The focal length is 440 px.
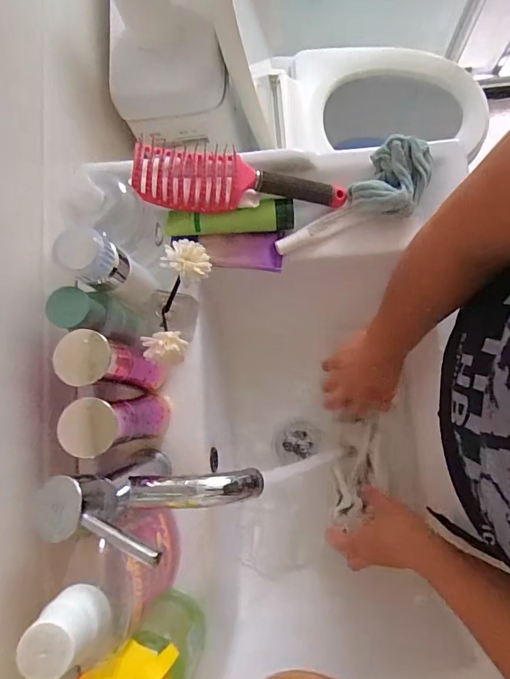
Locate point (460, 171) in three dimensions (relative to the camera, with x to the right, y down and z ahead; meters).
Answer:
(0.261, -0.214, 0.514)

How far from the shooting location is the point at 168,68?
0.58m

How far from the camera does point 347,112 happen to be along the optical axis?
98.6 centimetres

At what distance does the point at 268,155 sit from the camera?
1.690 feet

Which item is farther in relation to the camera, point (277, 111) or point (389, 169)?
point (277, 111)

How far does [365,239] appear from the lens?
1.721ft

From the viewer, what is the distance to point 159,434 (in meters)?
0.52

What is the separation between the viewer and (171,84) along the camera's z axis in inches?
23.27

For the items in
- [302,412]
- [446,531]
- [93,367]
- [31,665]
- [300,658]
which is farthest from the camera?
[302,412]

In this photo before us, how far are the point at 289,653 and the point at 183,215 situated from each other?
20.29 inches

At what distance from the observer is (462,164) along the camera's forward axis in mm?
509

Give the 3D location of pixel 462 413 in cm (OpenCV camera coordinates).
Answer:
(16.5, 5.6, 33.1)

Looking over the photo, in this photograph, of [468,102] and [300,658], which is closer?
[300,658]

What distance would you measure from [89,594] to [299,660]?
30.5 cm

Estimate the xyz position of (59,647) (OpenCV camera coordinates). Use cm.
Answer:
(-11.6, 18.7, 29.5)

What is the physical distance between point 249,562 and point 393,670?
205 millimetres

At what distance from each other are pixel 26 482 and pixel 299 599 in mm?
351

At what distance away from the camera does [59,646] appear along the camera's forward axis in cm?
29.5

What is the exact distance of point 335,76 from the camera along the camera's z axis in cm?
94.3

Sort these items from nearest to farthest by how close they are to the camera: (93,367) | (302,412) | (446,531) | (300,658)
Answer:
1. (93,367)
2. (446,531)
3. (300,658)
4. (302,412)

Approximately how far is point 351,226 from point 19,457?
1.375ft

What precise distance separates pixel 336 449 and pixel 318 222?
1.001ft
